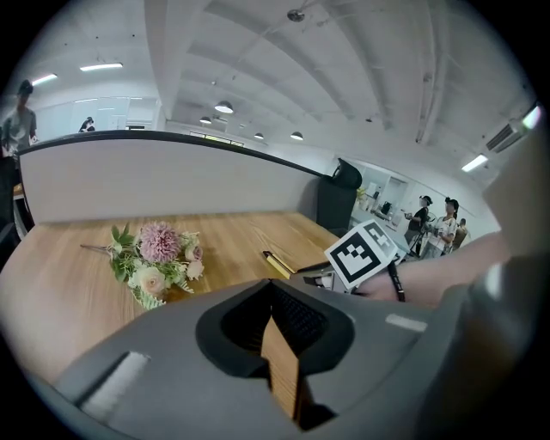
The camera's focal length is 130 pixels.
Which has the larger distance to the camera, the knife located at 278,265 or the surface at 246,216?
surface at 246,216
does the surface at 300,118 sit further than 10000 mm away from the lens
No.
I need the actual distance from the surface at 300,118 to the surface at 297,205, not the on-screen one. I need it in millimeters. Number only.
6348
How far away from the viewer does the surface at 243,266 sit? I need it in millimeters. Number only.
298
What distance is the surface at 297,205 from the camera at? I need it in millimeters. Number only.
810
